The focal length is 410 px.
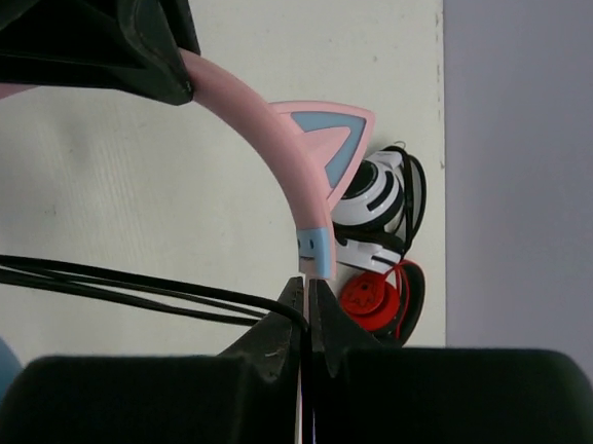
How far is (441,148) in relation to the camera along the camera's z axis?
0.68 m

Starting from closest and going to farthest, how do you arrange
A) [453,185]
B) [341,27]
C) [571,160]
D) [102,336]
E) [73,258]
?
[73,258] → [102,336] → [341,27] → [571,160] → [453,185]

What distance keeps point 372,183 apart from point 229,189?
16.5 centimetres

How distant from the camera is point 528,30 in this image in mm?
529

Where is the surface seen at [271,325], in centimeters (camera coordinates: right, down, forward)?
(-0.6, 2.4, 9.3)

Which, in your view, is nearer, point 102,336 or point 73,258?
point 73,258

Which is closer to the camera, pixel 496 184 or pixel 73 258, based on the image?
pixel 73 258

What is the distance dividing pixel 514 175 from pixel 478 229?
117mm

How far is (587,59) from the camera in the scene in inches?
19.21

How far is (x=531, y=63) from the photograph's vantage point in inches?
21.18

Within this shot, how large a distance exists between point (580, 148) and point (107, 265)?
595 mm

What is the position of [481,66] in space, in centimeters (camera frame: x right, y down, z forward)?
(27.8, -23.4, 59.3)

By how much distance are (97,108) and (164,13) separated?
26.0 cm

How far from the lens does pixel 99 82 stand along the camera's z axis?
0.471ft

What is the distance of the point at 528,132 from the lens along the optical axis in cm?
57.0

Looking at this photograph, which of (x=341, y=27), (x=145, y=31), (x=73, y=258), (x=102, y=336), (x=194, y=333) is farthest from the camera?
(x=341, y=27)

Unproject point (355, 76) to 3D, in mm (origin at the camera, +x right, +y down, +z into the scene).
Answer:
(78, -192, 529)

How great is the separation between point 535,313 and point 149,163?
628 millimetres

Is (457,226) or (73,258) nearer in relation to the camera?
(73,258)

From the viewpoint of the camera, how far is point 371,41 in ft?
1.75

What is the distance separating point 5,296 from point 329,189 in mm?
318

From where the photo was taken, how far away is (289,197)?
0.17 metres

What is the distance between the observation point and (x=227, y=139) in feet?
1.44
